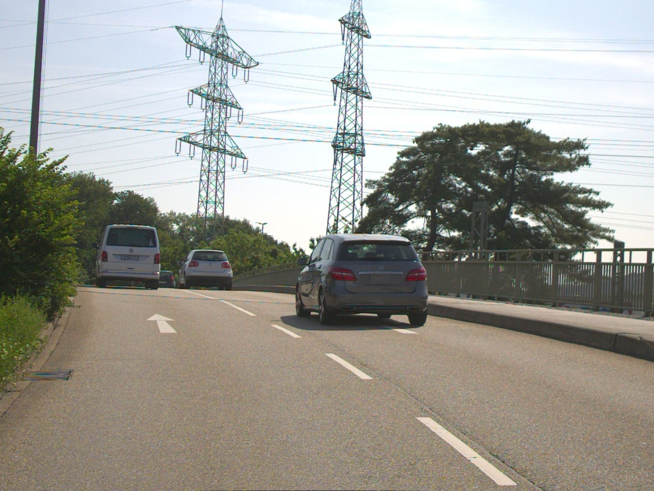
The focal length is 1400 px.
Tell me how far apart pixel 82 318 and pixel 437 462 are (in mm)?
15301

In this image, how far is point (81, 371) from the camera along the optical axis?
600 inches

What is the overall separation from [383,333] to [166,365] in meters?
6.28

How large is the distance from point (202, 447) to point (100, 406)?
256cm

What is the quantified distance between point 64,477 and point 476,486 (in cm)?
255

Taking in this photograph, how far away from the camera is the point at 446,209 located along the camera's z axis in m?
64.6

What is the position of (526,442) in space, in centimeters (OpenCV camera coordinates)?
(146, 143, 1028)

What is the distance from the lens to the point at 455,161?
62.6 m

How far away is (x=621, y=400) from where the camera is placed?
1277cm

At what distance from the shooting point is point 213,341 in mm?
19428

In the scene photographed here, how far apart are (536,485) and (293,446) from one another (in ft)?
7.02

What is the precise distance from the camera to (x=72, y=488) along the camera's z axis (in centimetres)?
844

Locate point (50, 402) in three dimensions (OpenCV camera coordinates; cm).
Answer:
(-246, 139, 1246)

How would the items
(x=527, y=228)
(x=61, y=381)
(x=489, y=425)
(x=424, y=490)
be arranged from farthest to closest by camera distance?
(x=527, y=228), (x=61, y=381), (x=489, y=425), (x=424, y=490)

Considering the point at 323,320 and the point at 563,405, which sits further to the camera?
the point at 323,320

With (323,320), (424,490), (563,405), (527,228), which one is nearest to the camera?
(424,490)

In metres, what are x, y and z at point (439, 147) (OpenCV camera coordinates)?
(5.15, -4.47, 64.22)

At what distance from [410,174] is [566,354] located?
1887 inches

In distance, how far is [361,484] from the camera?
8.53m

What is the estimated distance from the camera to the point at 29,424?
11.1 m

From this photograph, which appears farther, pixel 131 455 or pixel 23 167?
pixel 23 167

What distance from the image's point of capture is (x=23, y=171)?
21643 mm

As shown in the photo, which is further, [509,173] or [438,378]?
[509,173]
